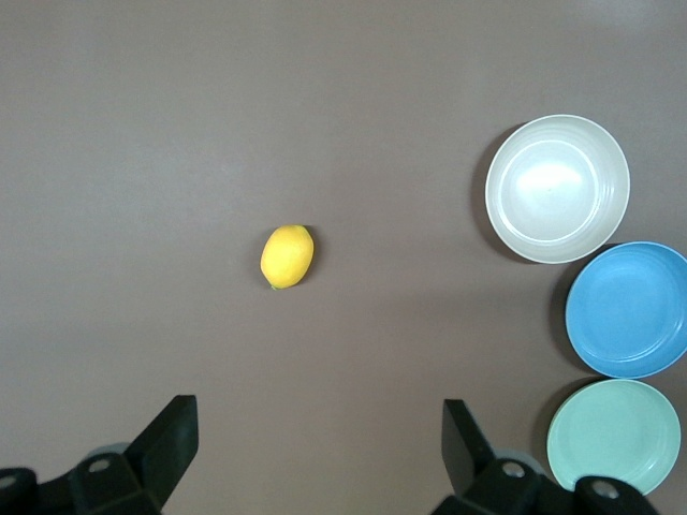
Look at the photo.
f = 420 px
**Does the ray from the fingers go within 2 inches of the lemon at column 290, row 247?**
No

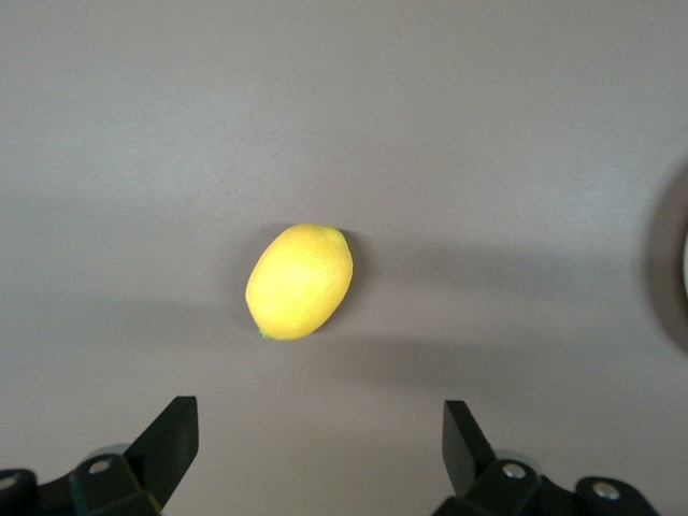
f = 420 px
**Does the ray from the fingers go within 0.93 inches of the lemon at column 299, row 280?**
No

